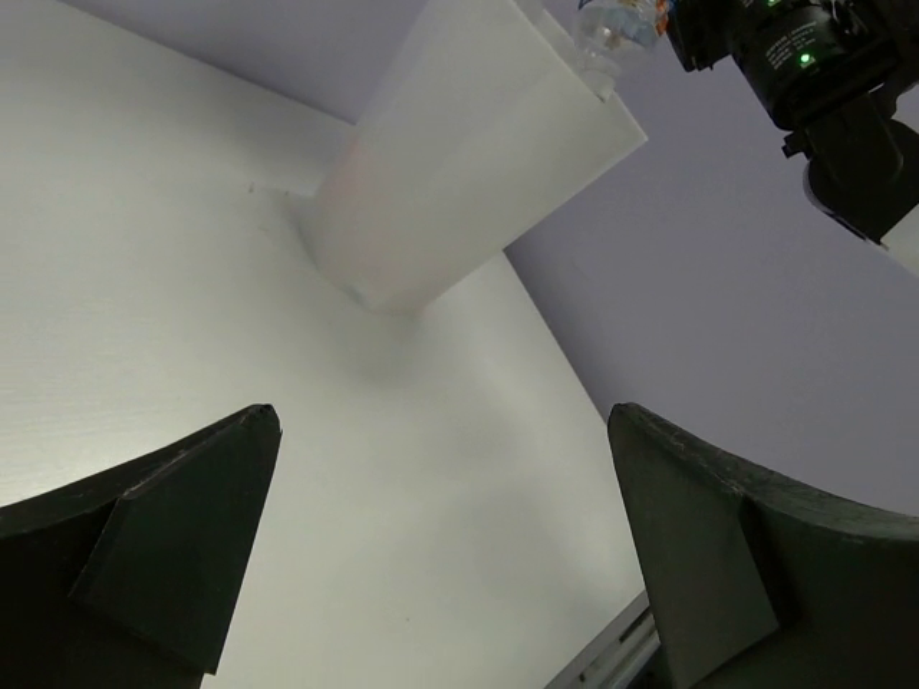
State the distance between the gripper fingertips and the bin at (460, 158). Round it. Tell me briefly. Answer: Estimated at 0.33 m.
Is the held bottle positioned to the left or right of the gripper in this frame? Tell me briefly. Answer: Right, judging by the image.
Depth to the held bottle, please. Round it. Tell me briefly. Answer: Depth: 0.41 m.
